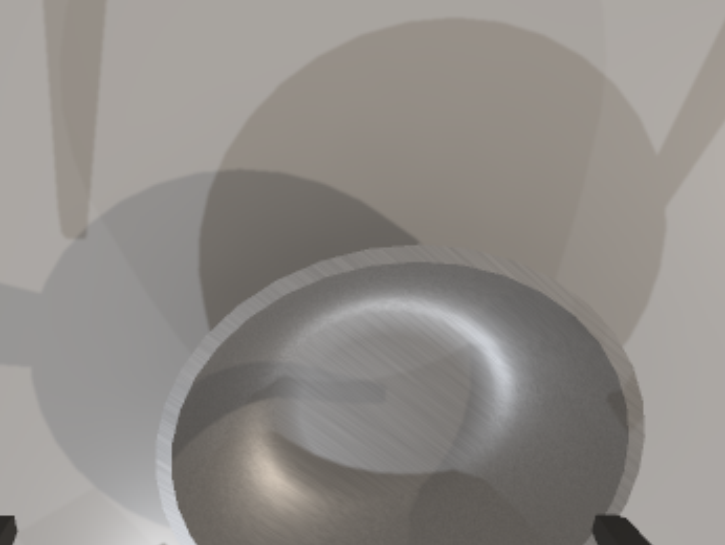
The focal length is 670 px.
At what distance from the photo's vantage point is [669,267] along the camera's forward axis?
0.148 metres

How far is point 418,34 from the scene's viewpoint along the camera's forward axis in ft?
0.408

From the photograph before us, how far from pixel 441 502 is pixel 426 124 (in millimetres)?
87

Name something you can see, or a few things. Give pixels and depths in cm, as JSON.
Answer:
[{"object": "bowl", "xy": [399, 443], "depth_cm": 15.4}]

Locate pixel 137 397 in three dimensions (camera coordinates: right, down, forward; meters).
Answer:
(-0.051, 0.028, 0.146)

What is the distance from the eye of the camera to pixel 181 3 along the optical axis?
0.384 feet

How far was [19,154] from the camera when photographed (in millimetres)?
123

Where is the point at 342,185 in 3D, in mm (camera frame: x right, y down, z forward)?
(-4, -17, 133)

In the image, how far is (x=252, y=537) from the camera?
5.68 inches

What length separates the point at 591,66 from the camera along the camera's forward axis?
0.130 m

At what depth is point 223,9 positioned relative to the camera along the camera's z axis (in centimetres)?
11.8

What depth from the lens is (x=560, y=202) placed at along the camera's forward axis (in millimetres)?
140
